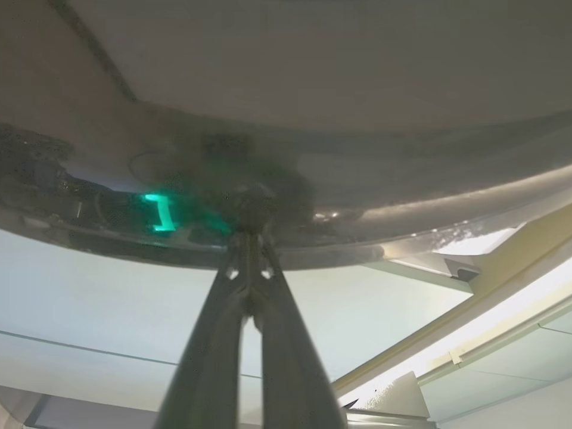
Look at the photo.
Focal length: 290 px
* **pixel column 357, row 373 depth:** 569 mm
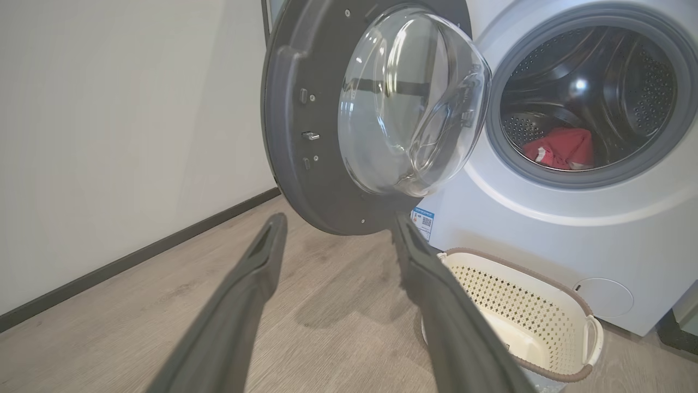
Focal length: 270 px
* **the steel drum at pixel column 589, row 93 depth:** 503 mm
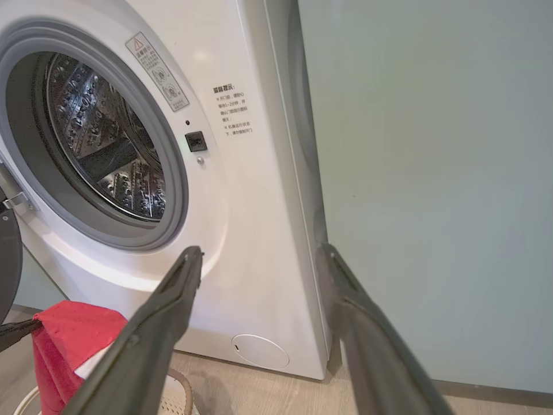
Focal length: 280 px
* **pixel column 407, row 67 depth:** 227 mm
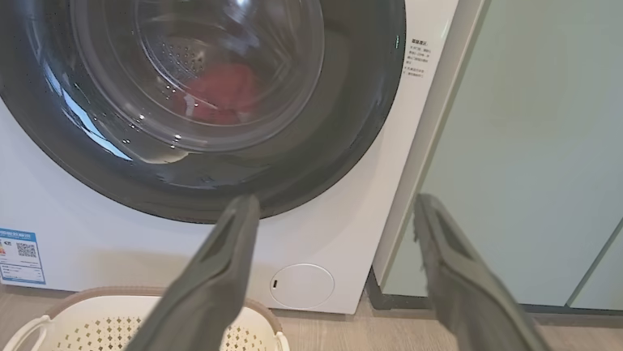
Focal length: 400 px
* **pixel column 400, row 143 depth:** 576 mm
